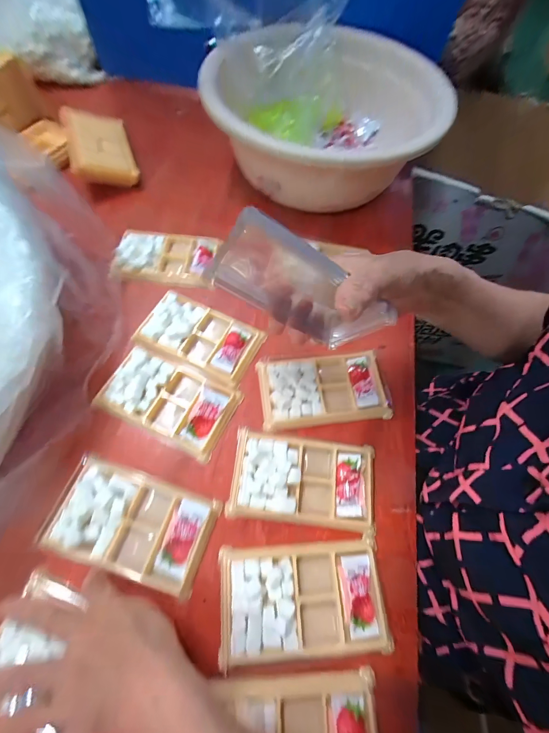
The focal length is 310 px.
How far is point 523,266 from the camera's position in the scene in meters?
0.739

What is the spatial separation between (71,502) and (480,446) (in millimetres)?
348

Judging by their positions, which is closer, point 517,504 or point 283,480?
point 517,504

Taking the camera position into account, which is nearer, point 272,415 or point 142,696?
point 142,696

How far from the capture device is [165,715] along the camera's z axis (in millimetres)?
179

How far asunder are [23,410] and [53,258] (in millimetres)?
156

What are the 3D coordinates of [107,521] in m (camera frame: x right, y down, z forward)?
(-0.145, 0.135, 0.266)

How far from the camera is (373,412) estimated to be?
1.078 feet

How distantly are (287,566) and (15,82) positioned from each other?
78.7cm

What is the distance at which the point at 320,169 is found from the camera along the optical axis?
0.346 meters

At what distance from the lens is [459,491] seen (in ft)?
0.768

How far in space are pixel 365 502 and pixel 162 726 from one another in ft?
0.670

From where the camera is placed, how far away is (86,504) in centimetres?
26.8

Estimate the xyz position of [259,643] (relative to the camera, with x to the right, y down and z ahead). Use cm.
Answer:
(-1.2, 21.7, 23.9)

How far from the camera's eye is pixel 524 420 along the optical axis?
21.4 centimetres

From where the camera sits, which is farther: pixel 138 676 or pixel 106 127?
pixel 106 127

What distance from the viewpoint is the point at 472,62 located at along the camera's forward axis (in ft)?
1.975

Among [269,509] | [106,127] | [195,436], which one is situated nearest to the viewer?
[269,509]

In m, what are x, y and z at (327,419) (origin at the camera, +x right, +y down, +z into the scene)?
(0.057, 0.056, 0.325)

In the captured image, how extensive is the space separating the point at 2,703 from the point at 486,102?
1.320 m

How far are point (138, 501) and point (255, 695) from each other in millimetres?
171

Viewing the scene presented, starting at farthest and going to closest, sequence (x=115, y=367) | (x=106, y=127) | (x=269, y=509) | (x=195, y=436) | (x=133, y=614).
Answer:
1. (x=106, y=127)
2. (x=115, y=367)
3. (x=195, y=436)
4. (x=269, y=509)
5. (x=133, y=614)

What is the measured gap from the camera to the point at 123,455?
334mm
